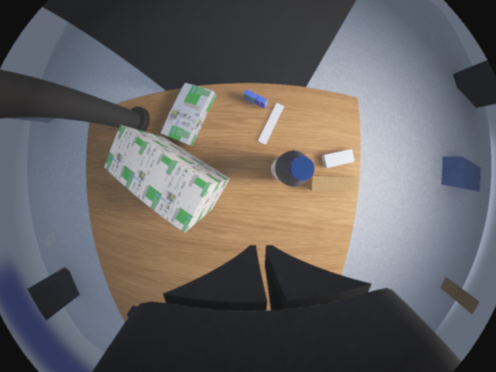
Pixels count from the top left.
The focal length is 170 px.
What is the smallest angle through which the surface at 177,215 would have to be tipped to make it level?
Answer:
Roughly 0°.
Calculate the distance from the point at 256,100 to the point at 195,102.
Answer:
Roughly 0.136 m.
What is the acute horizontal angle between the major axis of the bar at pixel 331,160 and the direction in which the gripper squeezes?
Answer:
Roughly 15°.
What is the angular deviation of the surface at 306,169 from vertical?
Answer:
Roughly 90°.
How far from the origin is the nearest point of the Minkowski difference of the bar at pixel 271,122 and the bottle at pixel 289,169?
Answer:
Roughly 0.038 m.
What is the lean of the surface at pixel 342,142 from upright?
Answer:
Roughly 90°.
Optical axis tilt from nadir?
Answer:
Roughly 7°.
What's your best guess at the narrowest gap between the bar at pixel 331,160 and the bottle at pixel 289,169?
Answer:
Roughly 0.069 m.
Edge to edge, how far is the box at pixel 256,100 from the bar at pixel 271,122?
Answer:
Roughly 0.018 m.
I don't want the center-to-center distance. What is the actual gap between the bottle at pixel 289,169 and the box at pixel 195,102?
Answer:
Roughly 0.186 m.
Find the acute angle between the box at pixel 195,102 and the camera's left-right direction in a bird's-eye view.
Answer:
Roughly 65°.
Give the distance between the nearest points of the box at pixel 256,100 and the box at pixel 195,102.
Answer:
Roughly 0.070 m.
